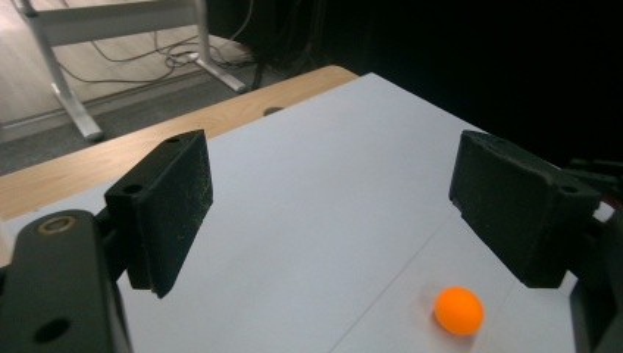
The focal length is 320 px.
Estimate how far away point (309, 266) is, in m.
0.321
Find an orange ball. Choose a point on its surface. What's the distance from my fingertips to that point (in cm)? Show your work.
Where the fingertips would meet: at (325, 162), depth ≈ 10.8 cm
Orange ball: at (459, 311), depth ≈ 27.2 cm
Ahead = object depth − fingertip depth = 27.2 − 10.8 = 16.4 cm
Right of the fingertips ≈ 12.2 cm
Down from the fingertips ≈ 12.0 cm
Straight-line distance = √(ahead² + right² + down²) = √(16.4² + 12.2² + 12.0²) = 23.7 cm
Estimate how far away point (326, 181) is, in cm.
41.5
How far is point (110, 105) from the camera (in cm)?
163.7
